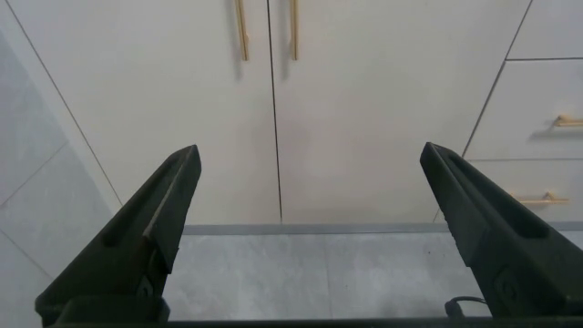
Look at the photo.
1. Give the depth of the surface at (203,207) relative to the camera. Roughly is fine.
74 centimetres.
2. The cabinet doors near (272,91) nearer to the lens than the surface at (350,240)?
Yep.
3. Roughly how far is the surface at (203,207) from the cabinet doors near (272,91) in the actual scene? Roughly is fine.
36 centimetres.
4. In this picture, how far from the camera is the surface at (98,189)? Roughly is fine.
70 centimetres.
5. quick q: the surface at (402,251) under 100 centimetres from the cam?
Yep.
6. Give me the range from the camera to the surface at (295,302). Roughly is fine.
74 centimetres.
